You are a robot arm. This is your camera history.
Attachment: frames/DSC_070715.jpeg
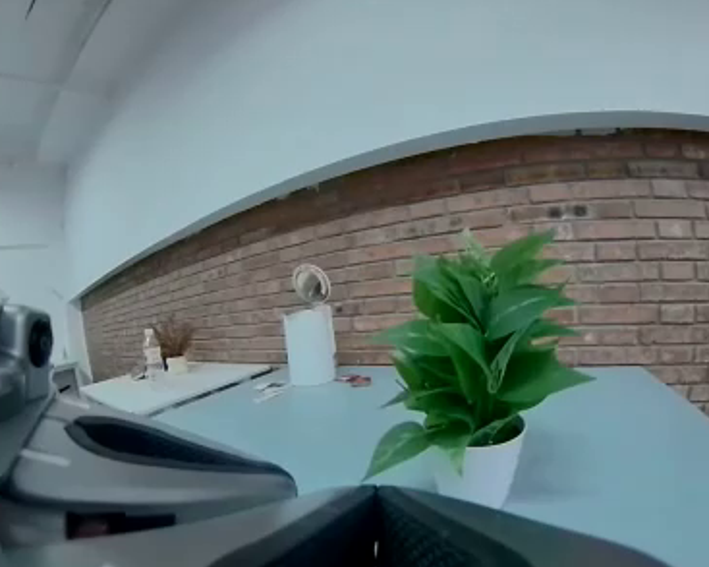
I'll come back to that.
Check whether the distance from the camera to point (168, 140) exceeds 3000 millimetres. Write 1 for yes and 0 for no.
0

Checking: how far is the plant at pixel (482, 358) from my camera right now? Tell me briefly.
I'd say 185 millimetres.

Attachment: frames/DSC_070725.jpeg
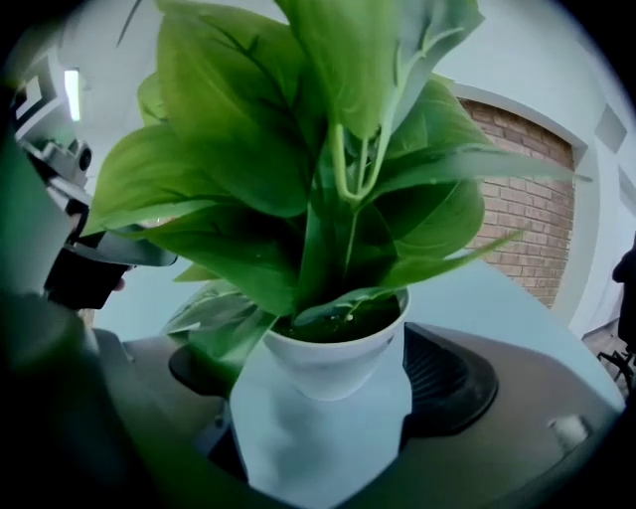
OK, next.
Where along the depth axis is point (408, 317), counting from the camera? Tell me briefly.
Roughly 177 millimetres.

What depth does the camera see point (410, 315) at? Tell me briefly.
Close to 181 millimetres.

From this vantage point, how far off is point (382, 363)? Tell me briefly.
120 millimetres.

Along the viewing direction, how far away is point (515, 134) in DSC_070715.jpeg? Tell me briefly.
I'd estimate 713 millimetres.

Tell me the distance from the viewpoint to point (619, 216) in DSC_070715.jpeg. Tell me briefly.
Point (619, 216) in DSC_070715.jpeg sits about 614 millimetres away.

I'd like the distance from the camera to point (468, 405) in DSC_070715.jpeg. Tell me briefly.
Somewhere near 215 millimetres.

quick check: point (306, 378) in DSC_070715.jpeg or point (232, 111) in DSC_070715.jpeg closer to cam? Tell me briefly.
Closer: point (306, 378) in DSC_070715.jpeg

